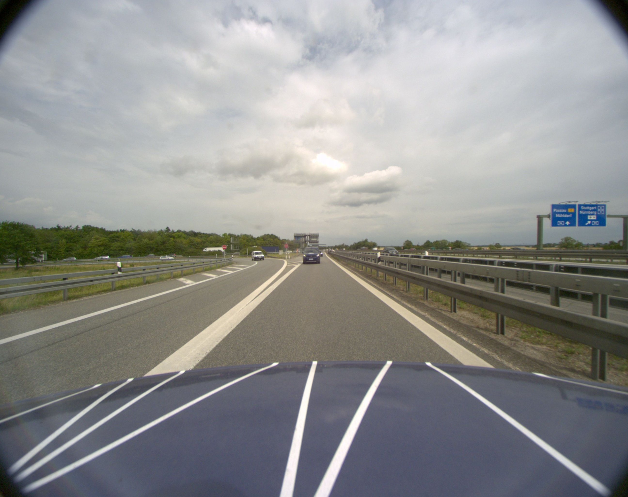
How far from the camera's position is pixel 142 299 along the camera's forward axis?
26.9ft

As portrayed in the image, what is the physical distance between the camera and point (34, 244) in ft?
190

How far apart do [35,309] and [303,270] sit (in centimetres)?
1277

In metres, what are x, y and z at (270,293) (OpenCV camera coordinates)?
(-1.75, 1.63, 8.56)

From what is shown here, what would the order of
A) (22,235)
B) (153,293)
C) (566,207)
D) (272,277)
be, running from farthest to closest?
(22,235), (566,207), (272,277), (153,293)

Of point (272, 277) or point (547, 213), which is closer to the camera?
point (272, 277)

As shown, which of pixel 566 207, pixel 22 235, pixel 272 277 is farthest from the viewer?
pixel 22 235

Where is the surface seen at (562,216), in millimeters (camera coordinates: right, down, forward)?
(43574, -6063, 38862)

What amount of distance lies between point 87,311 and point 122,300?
156cm

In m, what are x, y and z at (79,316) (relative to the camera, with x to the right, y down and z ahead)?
(-6.61, 1.84, 6.17)

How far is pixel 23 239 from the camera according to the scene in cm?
5591

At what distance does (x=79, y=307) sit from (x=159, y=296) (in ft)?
7.12

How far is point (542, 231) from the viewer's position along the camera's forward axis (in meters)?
38.8

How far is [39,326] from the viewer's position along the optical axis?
5438 millimetres

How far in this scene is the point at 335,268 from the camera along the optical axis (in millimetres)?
18214

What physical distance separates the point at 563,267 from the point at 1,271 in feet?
317

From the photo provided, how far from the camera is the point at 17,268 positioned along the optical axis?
5859 centimetres

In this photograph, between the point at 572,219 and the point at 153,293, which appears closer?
the point at 153,293

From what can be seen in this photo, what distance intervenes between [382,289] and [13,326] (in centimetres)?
1077

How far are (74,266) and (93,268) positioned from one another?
1258 cm

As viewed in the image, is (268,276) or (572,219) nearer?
(268,276)

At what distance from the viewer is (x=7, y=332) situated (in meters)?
5.10

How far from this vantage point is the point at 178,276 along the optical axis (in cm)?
1551
